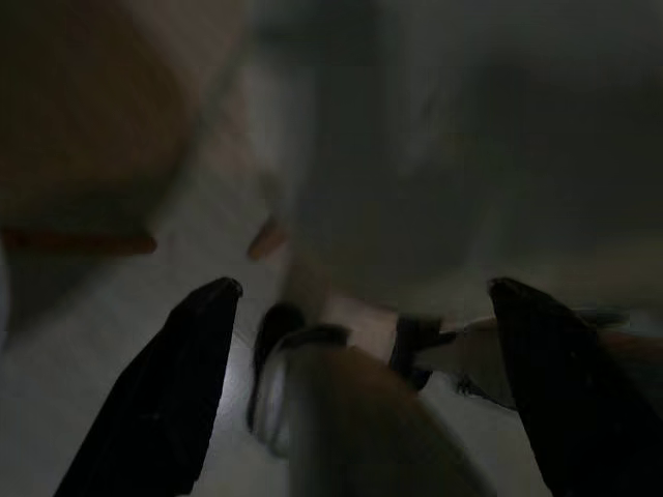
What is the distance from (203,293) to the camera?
0.10 metres

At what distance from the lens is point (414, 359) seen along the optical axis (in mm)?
518

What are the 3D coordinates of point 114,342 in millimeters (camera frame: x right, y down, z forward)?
(-279, 120, 530)

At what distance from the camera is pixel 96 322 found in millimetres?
529

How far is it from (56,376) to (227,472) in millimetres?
246

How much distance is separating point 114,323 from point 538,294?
0.55 meters

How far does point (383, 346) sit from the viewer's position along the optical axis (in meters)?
0.59

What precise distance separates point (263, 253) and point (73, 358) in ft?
0.88

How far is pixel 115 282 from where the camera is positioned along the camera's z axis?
0.54 meters

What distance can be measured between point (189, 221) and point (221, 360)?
49.3 centimetres

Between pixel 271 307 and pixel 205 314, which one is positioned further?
pixel 271 307

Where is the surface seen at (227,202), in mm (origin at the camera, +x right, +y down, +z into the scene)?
(-146, -61, 570)

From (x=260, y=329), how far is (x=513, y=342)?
0.48 metres

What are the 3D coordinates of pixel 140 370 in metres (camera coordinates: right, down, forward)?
(-0.035, 0.022, 0.075)

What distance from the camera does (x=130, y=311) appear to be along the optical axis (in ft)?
1.76

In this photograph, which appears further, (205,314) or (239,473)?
(239,473)

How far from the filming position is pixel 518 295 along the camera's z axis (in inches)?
3.97

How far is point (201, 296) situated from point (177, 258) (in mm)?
488

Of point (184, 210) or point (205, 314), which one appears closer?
point (205, 314)

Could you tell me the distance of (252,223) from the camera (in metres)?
0.57

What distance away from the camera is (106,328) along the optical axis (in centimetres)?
53.0
